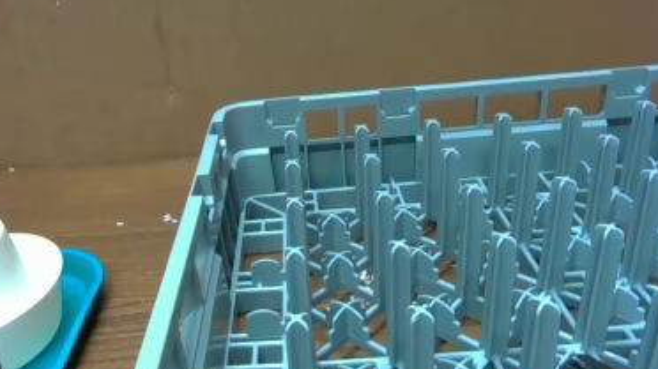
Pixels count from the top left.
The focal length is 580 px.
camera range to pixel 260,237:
44.9 centimeters
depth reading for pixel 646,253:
38.6 centimeters
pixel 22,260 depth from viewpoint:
35.0 centimeters
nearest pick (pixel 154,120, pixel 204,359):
pixel 204,359
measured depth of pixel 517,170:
49.6 centimeters
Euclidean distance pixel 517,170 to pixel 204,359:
32.5 centimeters
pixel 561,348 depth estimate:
32.9 centimeters
